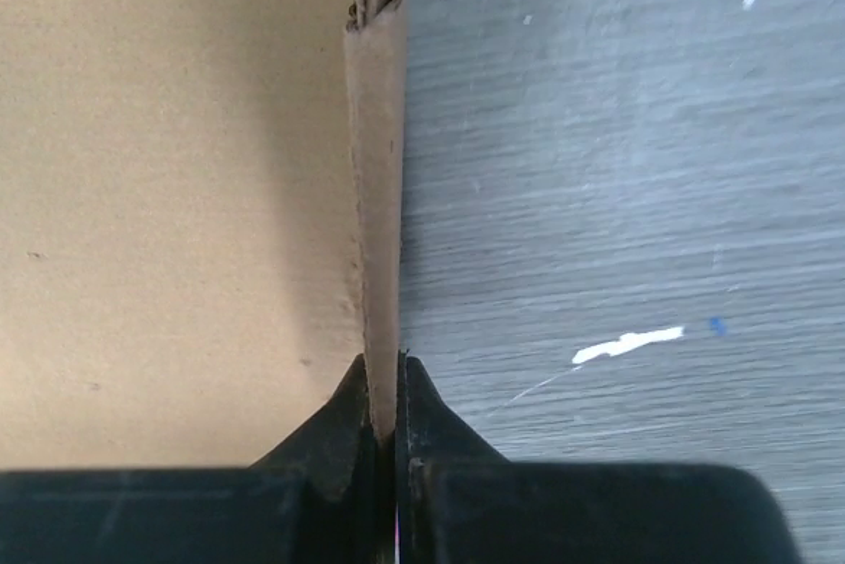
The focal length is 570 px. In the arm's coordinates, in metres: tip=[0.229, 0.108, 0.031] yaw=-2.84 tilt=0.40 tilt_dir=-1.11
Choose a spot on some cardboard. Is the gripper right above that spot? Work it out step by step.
Cardboard: at (172, 120)
Where the gripper would land: (391, 321)
Offset right in the picture ≈ -0.052 m
Offset up in the picture ≈ 0.060 m
Picture right, in the arm's axes = (cos(yaw), sin(yaw)) = (cos(-2.84), sin(-2.84)) = (-0.955, -0.297)
Picture up, in the arm's axes = (-sin(yaw), cos(yaw)) = (0.297, -0.955)
Move = offset right * picture right + offset up * picture up = -0.052 * (-0.955, -0.297) + 0.060 * (0.297, -0.955) = (0.067, -0.042) m
Goal = tip + move = (0.229, 0.108) + (0.067, -0.042) = (0.296, 0.066) m
Length of the move = sqrt(0.067^2 + (-0.042)^2) = 0.079 m
Lined up (within 0.02 m)? 0.079 >= 0.02, so no
